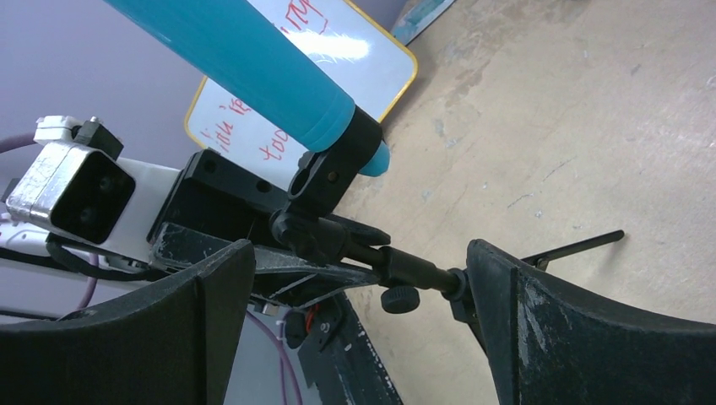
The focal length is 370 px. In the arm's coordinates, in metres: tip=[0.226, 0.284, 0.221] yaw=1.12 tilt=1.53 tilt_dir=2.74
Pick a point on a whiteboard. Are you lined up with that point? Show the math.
Whiteboard: pixel (356, 52)
Where the gripper would land if lowered vertically: (597, 335)
Offset right in the picture ≈ -0.138 m
Offset up in the picture ≈ 0.409 m
Picture right, in the arm's axes = (cos(yaw), sin(yaw)) = (cos(1.12), sin(1.12)) = (0.436, 0.900)
Picture up, in the arm's axes = (-sin(yaw), cos(yaw)) = (-0.900, 0.436)
Move = offset right × picture right + offset up × picture up = -0.138 × (0.436, 0.900) + 0.409 × (-0.900, 0.436) = (-0.428, 0.054) m
New position = tip + move = (0.226, 0.284) + (-0.428, 0.054) = (-0.202, 0.338) m
Distance to move = √((-0.428)² + 0.054²) = 0.431 m
Lined up (within 0.02 m)? 0.431 ≥ 0.02, so no
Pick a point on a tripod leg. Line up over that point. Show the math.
Tripod leg: pixel (588, 245)
Where the gripper would land if lowered vertically: (597, 335)
Offset right in the picture ≈ 0.017 m, ignoring height (the point only appears left of the landing spot because of the viewpoint)
Offset up in the picture ≈ 0.063 m
Picture right, in the arm's axes = (cos(yaw), sin(yaw)) = (cos(1.12), sin(1.12)) = (0.436, 0.900)
Picture up, in the arm's axes = (-sin(yaw), cos(yaw)) = (-0.900, 0.436)
Move = offset right × picture right + offset up × picture up = 0.017 × (0.436, 0.900) + 0.063 × (-0.900, 0.436) = (-0.049, 0.043) m
New position = tip + move = (0.226, 0.284) + (-0.049, 0.043) = (0.177, 0.327) m
Distance to move = √((-0.049)² + 0.043²) = 0.065 m
Already lined up (within 0.02 m)? 0.065 ≥ 0.02, so no
